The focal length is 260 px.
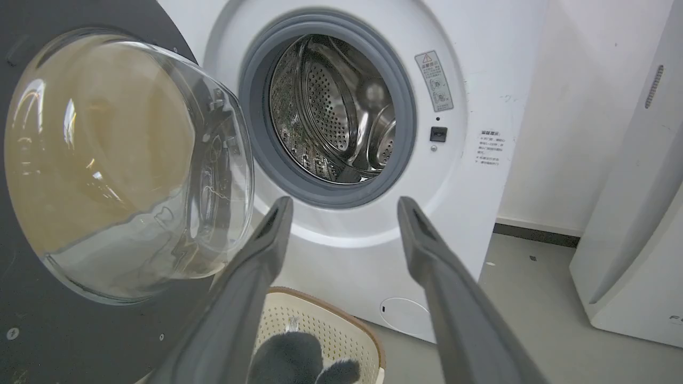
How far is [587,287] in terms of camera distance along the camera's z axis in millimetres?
630

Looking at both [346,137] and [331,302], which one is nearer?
[331,302]

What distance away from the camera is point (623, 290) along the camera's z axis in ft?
1.711

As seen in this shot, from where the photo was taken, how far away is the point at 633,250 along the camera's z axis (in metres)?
0.509

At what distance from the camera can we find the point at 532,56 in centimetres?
28.8

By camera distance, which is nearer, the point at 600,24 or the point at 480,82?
the point at 480,82

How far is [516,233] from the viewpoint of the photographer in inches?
35.55

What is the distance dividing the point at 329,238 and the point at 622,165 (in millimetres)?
662

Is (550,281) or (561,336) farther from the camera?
(550,281)

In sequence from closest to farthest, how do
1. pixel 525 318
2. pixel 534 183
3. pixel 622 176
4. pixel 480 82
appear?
pixel 480 82 → pixel 622 176 → pixel 525 318 → pixel 534 183

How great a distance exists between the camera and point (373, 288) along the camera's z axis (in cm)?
55.6

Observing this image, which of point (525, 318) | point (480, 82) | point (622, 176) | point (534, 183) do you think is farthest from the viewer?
point (534, 183)

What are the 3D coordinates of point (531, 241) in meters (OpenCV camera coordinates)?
(0.655, 0.178, 0.893)

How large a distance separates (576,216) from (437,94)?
2.536 feet

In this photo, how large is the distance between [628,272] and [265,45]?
82.5 centimetres

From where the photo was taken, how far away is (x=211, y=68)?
1.599ft

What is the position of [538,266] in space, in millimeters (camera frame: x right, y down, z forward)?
(602, 236, 788)

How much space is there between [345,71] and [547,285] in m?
0.842

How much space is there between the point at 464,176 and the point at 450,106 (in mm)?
102

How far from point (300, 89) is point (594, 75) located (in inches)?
31.69

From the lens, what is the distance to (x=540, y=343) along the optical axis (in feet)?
1.920

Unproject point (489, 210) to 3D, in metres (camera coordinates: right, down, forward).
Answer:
(0.218, 0.031, 0.387)

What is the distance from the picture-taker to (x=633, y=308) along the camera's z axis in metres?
0.527
